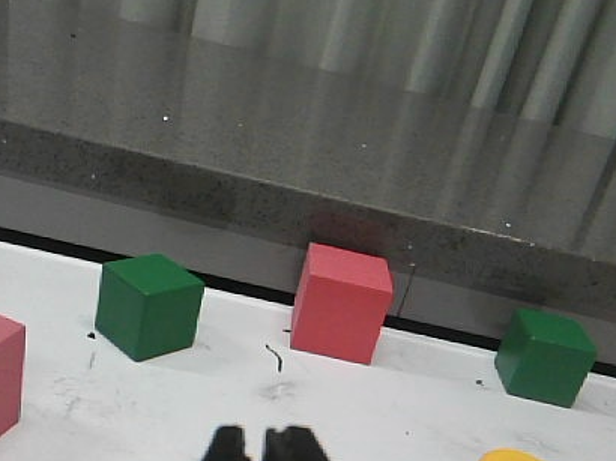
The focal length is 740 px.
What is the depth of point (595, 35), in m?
1.097
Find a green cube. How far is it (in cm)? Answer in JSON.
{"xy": [147, 304], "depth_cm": 44.6}
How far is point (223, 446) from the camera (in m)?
0.113
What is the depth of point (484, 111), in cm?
107.9
